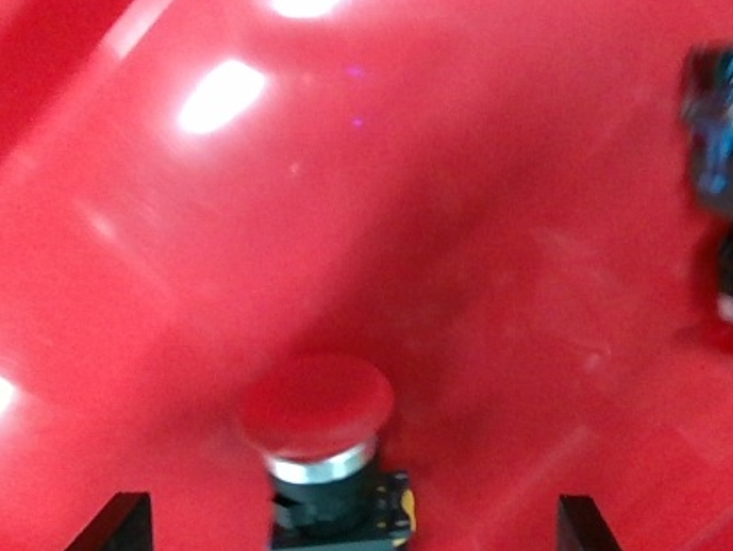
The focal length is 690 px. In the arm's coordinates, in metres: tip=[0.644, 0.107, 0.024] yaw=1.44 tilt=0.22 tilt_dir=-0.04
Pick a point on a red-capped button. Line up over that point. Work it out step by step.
Red-capped button: pixel (317, 406)
Going straight down, the gripper lands at: (358, 493)
Error right in the image ≈ -0.010 m
Error up in the image ≈ 0.020 m
Image right, in the arm's axes = (cos(yaw), sin(yaw)) = (cos(1.44), sin(1.44)) = (0.130, 0.991)
Image up, in the arm's axes = (-sin(yaw), cos(yaw)) = (-0.991, 0.130)
Move = error right · image right + error up · image up = -0.010 · (0.130, 0.991) + 0.020 · (-0.991, 0.130) = (-0.021, -0.007) m
Goal = tip + move = (0.644, 0.107) + (-0.021, -0.007) = (0.623, 0.100) m
Length of the move = √((-0.021)² + (-0.007)²) = 0.022 m
Already lined up (within 0.02 m)? 0.022 ≥ 0.02, so no
